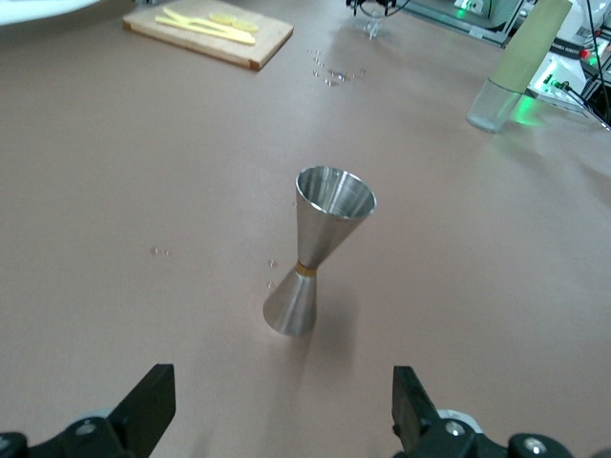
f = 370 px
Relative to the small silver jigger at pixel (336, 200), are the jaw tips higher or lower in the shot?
lower
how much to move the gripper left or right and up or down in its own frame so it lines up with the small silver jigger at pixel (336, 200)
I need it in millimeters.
27 millimeters to the right and 76 millimeters up
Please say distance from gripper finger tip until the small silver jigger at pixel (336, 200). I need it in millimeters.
109 millimeters
